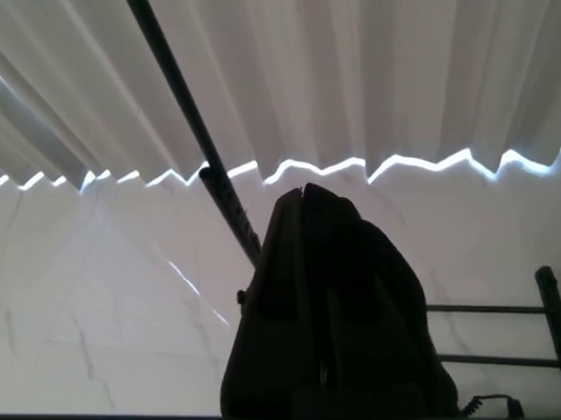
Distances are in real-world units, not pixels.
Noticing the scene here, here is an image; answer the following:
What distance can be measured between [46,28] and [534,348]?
66.62 inches

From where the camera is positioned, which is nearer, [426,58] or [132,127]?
[426,58]

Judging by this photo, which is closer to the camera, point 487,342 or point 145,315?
point 487,342

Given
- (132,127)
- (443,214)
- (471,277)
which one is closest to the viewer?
(471,277)

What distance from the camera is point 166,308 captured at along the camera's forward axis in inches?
51.35

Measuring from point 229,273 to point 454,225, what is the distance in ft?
2.535

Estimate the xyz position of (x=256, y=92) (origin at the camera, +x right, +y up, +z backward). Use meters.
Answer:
(-0.079, 0.388, -1.258)

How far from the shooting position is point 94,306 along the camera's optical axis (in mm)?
1367

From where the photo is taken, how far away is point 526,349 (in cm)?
101.6

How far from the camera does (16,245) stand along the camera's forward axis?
1618 millimetres

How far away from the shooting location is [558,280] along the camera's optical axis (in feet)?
3.597

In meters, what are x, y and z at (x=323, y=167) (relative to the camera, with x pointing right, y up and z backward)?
(0.164, 0.163, -1.471)

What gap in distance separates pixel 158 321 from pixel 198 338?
6.54 inches

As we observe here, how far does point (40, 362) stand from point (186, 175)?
0.863 metres

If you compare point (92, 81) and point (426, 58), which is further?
point (92, 81)

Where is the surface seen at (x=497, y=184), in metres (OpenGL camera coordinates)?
(0.739, 0.085, -1.307)

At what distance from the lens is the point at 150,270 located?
4.631 feet

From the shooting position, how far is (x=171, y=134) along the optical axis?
1471 mm

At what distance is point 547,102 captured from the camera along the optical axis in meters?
1.106

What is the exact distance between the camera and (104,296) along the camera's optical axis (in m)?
1.381

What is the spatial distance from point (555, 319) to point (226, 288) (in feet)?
3.160

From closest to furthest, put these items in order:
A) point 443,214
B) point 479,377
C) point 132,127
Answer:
1. point 479,377
2. point 443,214
3. point 132,127

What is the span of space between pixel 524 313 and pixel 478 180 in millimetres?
473
